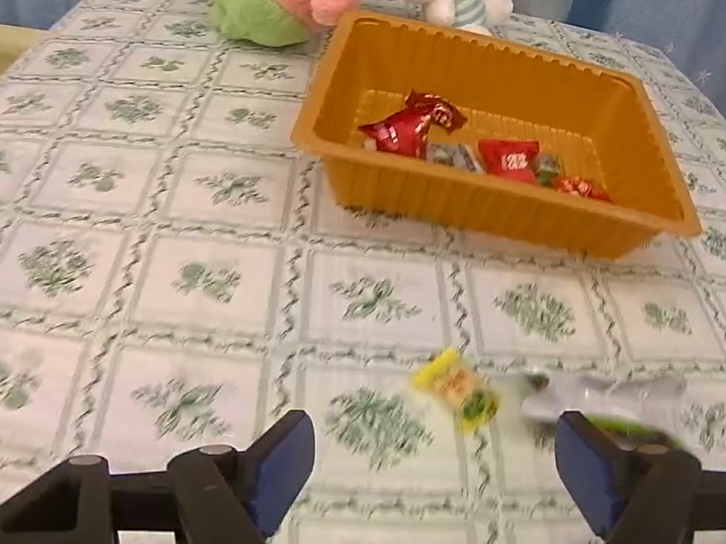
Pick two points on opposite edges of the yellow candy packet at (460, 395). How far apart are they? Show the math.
Real span: about 4.4 cm
Opposite edges: (430, 362), (485, 423)
Span in pixels = sqrt((485 - 430)^2 + (423 - 362)^2) = 82 px
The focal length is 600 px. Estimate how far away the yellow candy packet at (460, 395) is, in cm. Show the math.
Distance from the camera = focal length * real span / span in pixels = 600 * 4.4 / 82 = 32.2 cm
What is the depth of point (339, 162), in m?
0.356
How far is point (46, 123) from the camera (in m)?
0.389
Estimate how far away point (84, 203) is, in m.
0.348
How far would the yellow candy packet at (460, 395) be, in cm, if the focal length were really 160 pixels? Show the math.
Distance from the camera = focal length * real span / span in pixels = 160 * 4.4 / 82 = 8.6 cm
